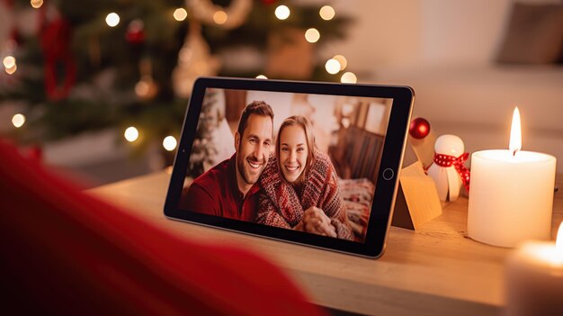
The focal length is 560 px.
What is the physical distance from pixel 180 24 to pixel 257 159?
5.05ft

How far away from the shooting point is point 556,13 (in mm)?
2070

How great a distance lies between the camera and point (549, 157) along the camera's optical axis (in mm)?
598

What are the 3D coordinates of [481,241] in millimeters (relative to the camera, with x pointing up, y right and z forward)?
(-91, 217, 606)

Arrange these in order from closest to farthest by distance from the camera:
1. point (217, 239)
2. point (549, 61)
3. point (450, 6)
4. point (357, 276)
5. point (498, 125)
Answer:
point (357, 276), point (217, 239), point (498, 125), point (549, 61), point (450, 6)

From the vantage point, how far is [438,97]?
1885 mm

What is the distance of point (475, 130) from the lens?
181 cm

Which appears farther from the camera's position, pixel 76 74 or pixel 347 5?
pixel 347 5

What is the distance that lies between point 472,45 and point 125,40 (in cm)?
147

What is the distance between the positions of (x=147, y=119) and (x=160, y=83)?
0.25 m

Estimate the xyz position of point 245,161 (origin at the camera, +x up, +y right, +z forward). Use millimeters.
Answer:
(-4, -43, 660)

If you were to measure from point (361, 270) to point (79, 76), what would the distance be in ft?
6.68

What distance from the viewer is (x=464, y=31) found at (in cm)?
246

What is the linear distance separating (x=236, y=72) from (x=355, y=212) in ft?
5.46

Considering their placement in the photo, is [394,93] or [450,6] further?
[450,6]

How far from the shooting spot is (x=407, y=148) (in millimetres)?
750

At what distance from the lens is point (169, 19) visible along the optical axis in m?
1.92

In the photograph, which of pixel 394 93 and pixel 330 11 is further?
pixel 330 11

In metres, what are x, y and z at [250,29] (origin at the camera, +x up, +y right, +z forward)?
(0.50, -0.12, 2.19)

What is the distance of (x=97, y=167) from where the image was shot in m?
3.02

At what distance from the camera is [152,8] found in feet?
6.48

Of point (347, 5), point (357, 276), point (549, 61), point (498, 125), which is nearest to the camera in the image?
point (357, 276)

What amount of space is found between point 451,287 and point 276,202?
0.22 meters
